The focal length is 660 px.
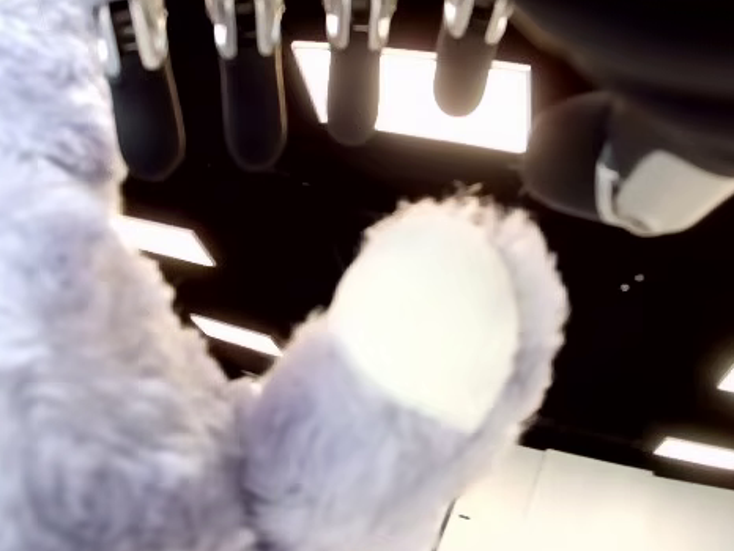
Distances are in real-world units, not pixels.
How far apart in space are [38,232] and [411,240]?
5.6cm

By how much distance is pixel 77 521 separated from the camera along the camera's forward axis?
0.067 metres

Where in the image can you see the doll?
(27, 399)

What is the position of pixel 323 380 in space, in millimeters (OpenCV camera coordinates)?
(-6, 16, 98)

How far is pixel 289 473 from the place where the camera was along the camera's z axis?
9.9cm

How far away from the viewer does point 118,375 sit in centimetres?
8.0

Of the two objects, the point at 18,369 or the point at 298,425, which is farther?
the point at 298,425

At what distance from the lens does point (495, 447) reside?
10.0 cm

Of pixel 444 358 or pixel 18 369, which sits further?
pixel 444 358

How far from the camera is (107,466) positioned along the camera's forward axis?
0.235 feet

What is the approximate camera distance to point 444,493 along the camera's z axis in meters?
0.098

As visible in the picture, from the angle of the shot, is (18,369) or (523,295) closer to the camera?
(18,369)

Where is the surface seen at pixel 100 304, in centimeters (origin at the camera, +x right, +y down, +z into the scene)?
(-3.6, 0.4, 8.4)

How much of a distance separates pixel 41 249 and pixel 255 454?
0.047m

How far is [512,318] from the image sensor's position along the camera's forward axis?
0.096 metres

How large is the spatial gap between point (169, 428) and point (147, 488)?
1.0 centimetres

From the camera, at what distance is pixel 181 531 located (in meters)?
0.080
